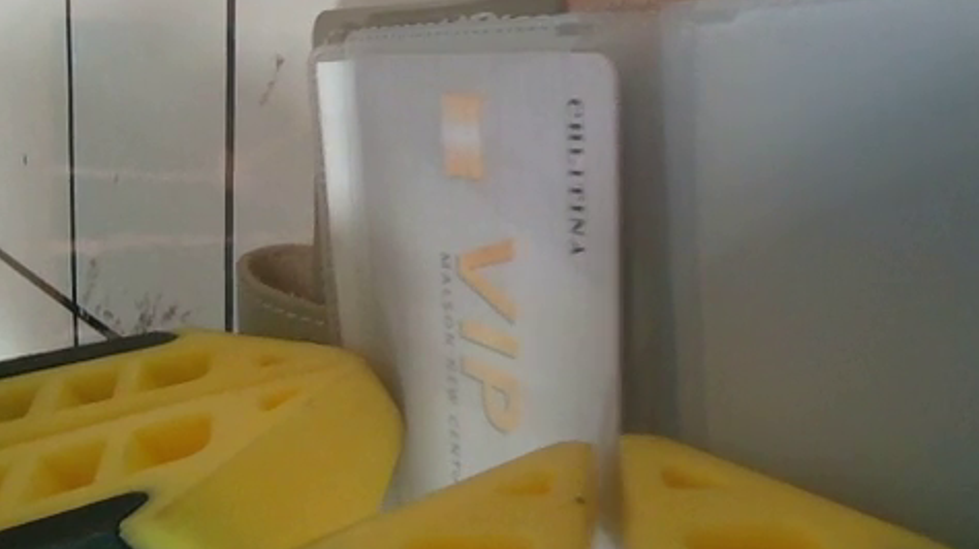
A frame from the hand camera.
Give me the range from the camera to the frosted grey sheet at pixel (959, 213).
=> It's 7.0 cm away.
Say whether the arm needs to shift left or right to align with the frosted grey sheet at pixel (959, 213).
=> Right.
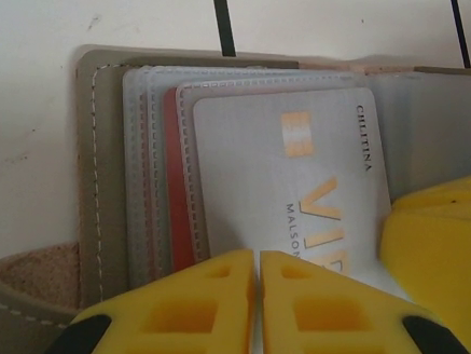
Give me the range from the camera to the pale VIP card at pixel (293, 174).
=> It's 10.6 cm away.
